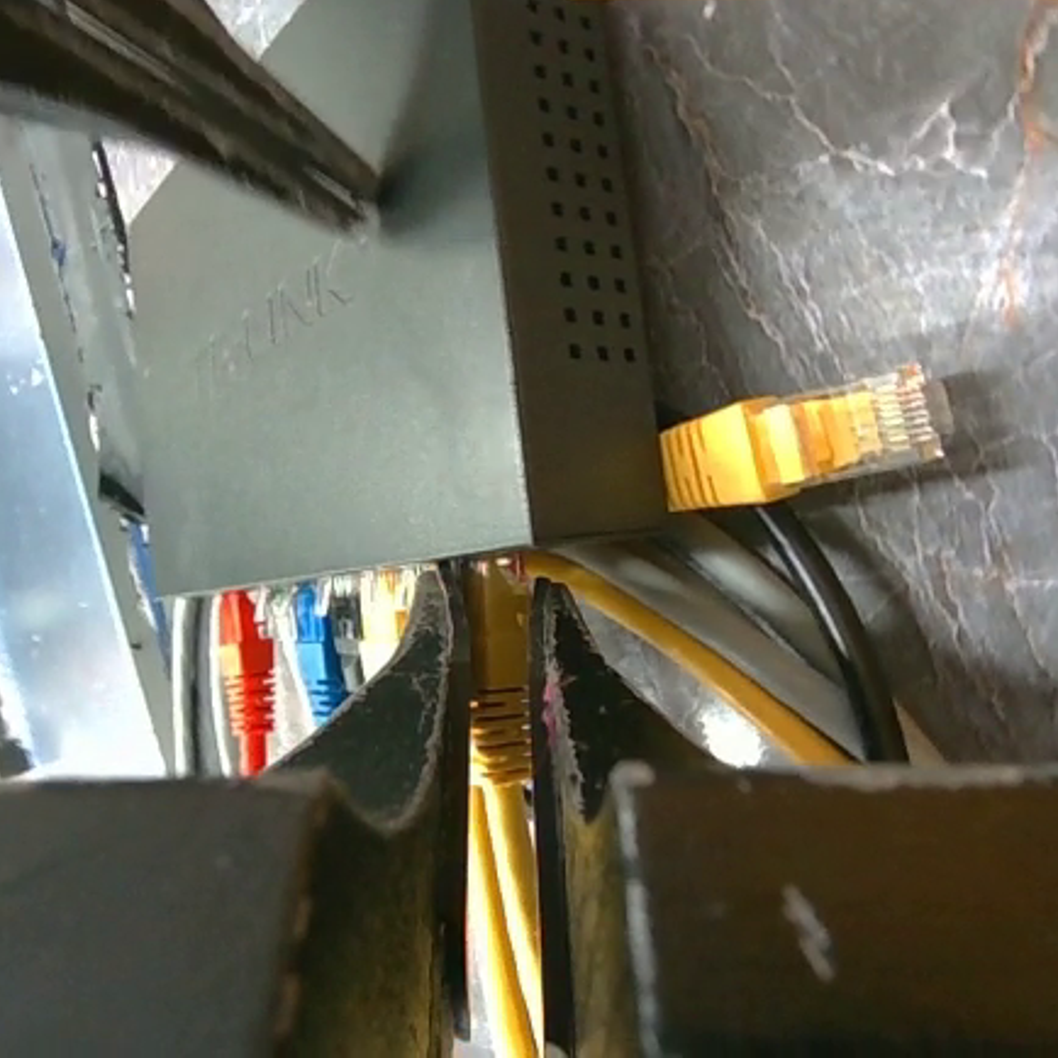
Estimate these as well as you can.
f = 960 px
Prompt: Let's figure out how wide the loose yellow plug at pixel <808, 432> is.
Response: I'd put it at 1.2cm.

Prompt: Estimate the physical length of the loose yellow plug at pixel <808, 432> from the picture.
Response: Roughly 3.9cm.

